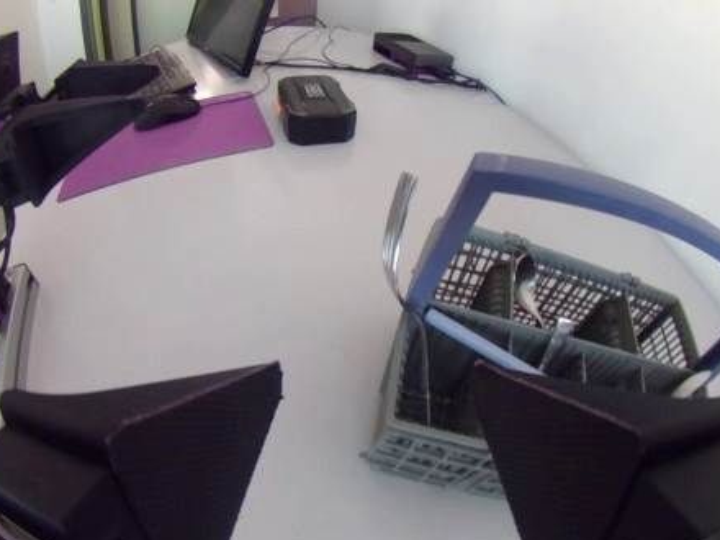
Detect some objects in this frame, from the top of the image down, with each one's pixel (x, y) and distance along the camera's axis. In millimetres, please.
black electronic box: [409, 51]; 789 mm
black electronic box: [313, 110]; 493 mm
black computer mouse: [159, 112]; 508 mm
purple mouse pad: [225, 125]; 540 mm
silver spoon: [526, 269]; 240 mm

